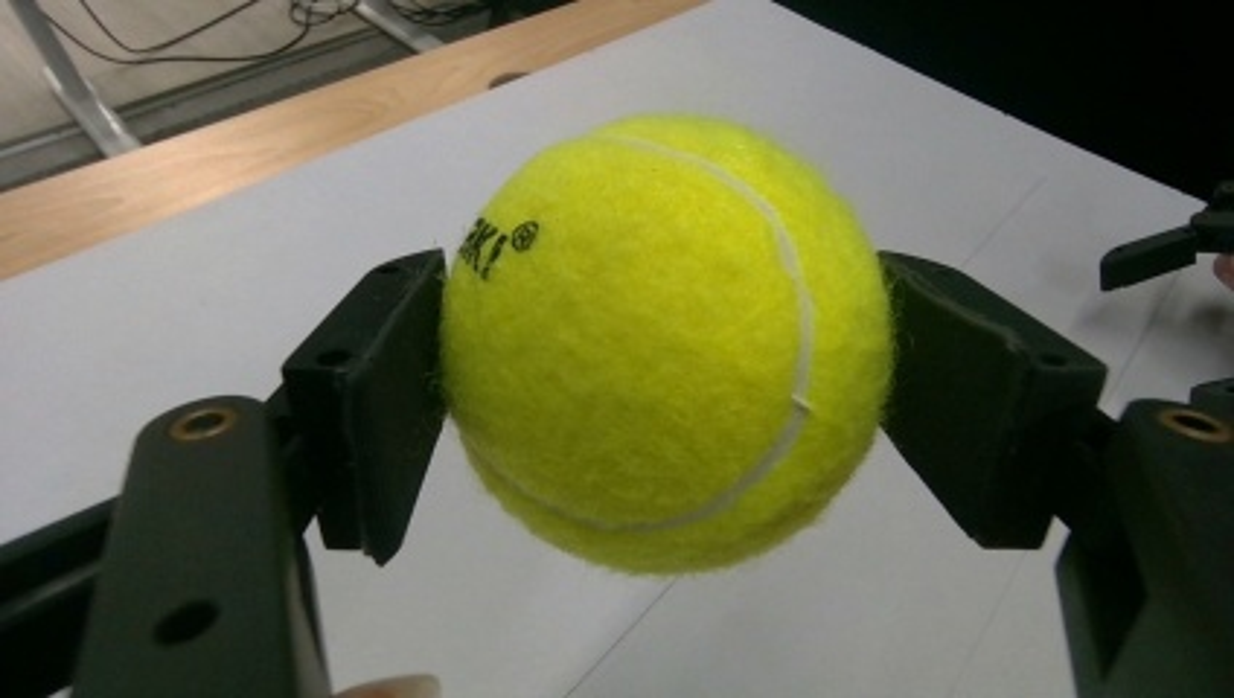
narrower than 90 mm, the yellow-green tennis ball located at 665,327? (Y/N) Y.
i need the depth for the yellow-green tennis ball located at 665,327 Roughly 62 mm from the viewpoint.
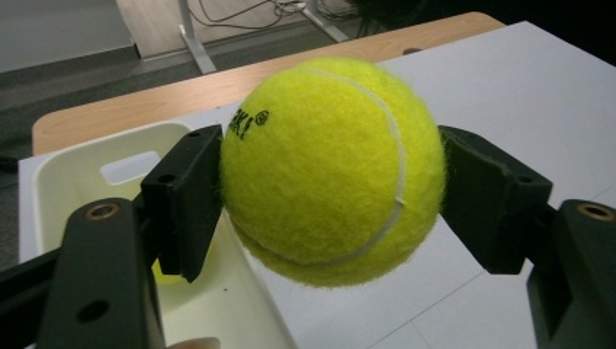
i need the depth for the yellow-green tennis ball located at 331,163 Roughly 62 mm from the viewpoint.
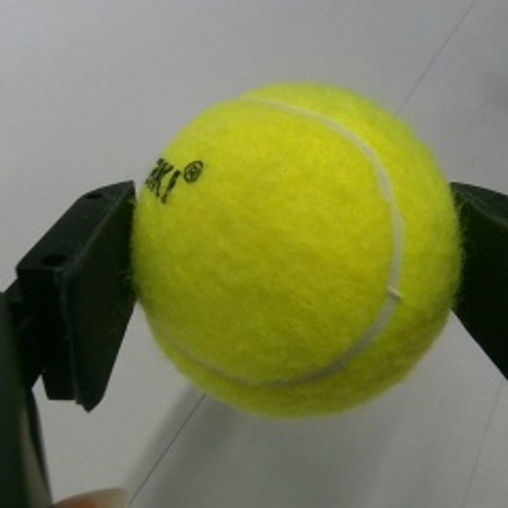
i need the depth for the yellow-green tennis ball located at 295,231 Roughly 62 mm from the viewpoint.
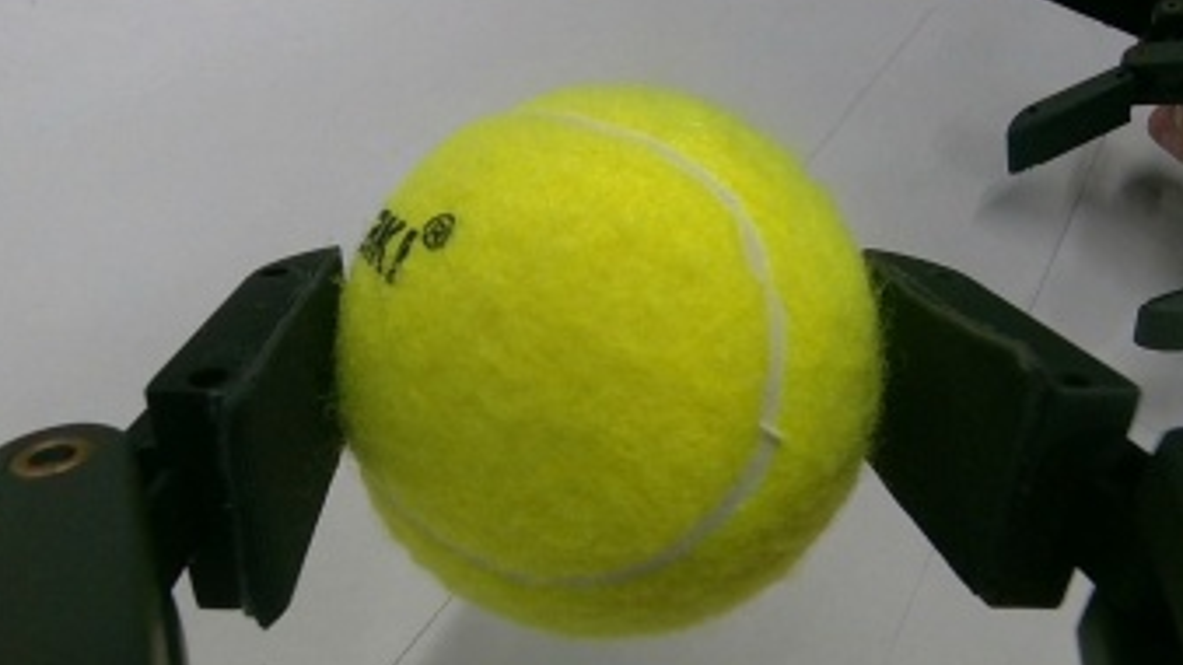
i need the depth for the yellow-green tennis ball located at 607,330 Roughly 62 mm from the viewpoint.
